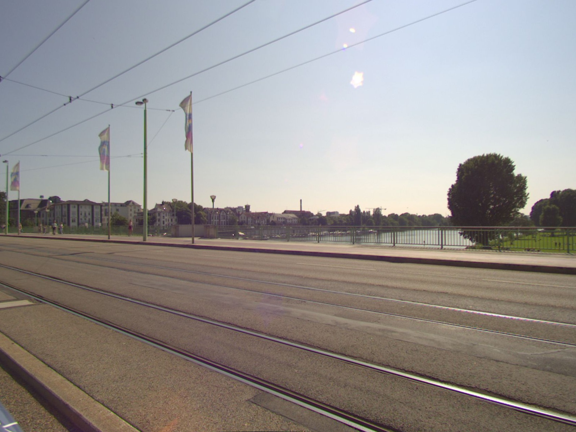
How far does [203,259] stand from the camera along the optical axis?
15281 millimetres

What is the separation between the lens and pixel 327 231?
2243cm

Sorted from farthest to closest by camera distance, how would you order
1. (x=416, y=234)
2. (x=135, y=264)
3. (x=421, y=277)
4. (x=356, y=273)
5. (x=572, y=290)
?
(x=416, y=234) > (x=135, y=264) > (x=356, y=273) > (x=421, y=277) > (x=572, y=290)

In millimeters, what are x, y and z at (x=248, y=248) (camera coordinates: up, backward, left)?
(-1746, -19417, 2143)

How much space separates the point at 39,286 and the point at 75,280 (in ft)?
2.80

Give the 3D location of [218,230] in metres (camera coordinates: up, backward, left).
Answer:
(-1.13, -28.99, 5.71)

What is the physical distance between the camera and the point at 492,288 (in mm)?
8342

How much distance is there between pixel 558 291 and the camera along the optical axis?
7.97 metres

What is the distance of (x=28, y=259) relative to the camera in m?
13.8

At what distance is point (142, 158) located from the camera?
88.5 ft

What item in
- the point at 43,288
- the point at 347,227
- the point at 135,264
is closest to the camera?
the point at 43,288

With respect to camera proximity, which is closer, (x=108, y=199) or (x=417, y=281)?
(x=417, y=281)

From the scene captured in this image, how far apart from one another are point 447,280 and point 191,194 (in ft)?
58.0

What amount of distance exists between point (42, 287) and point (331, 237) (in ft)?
55.6

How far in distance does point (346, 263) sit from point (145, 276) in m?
7.46

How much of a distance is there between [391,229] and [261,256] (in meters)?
7.80

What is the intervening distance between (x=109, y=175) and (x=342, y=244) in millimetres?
21756

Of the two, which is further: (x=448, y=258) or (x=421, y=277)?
(x=448, y=258)

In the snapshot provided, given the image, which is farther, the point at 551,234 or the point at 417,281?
the point at 551,234

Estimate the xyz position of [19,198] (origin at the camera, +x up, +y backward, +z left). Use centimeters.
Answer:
(231, -4703, 3682)

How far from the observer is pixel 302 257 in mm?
16094

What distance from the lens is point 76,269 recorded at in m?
10.7

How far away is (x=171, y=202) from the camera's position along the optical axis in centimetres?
3213
